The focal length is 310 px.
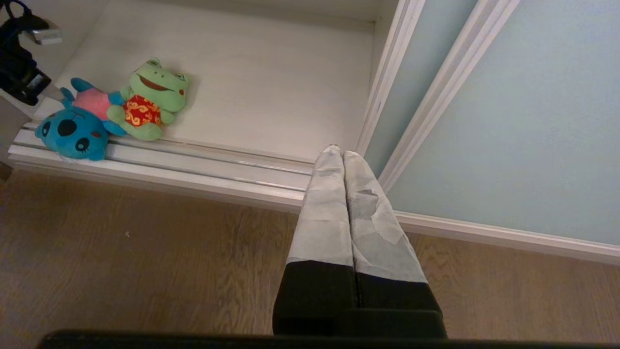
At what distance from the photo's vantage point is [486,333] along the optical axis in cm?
67.7

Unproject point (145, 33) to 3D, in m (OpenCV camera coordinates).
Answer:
(-0.476, -0.407, 0.875)

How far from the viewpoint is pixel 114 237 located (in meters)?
0.728

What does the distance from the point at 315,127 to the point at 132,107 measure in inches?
16.77

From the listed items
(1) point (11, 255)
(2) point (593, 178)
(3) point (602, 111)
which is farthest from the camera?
(1) point (11, 255)

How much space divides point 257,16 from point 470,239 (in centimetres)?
86.4

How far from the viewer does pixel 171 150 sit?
75.1 centimetres

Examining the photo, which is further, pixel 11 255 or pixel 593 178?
pixel 11 255

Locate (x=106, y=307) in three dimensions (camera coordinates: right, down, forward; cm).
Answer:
(-44.6, 28.5, 66.5)

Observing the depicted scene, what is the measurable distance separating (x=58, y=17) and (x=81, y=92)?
9.48 inches

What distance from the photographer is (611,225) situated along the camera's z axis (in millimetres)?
610

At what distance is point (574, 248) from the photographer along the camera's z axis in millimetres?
734

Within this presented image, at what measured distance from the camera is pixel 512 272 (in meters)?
0.768

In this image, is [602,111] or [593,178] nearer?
[602,111]

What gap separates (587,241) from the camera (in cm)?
70.3

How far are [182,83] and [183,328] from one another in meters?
0.552

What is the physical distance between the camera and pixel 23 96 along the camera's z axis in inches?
22.14

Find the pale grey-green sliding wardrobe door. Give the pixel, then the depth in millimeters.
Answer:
[522,120], 369 millimeters

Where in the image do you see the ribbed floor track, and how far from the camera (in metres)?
[204, 167], 0.740 metres
